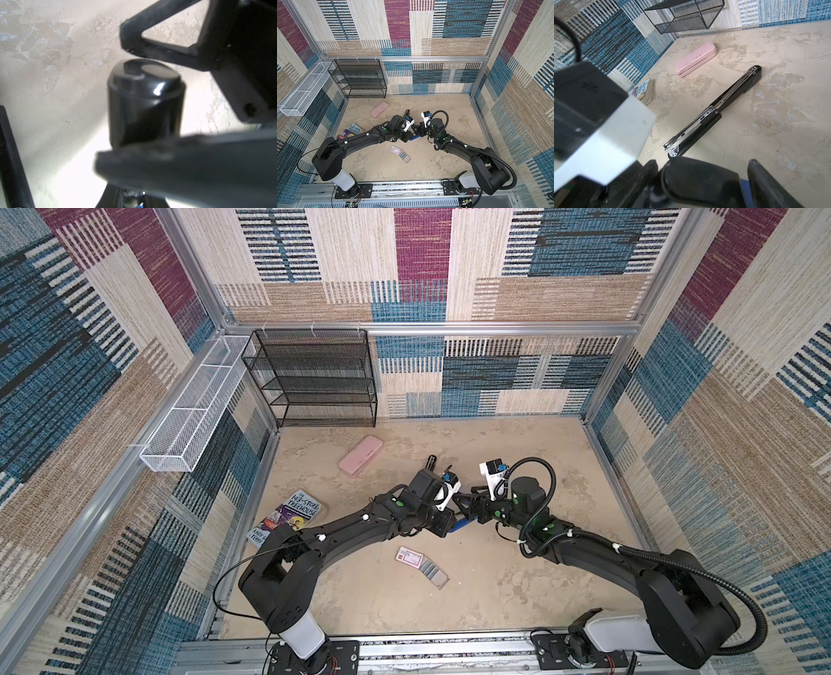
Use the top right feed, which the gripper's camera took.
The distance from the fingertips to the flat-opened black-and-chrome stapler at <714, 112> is 179 mm.
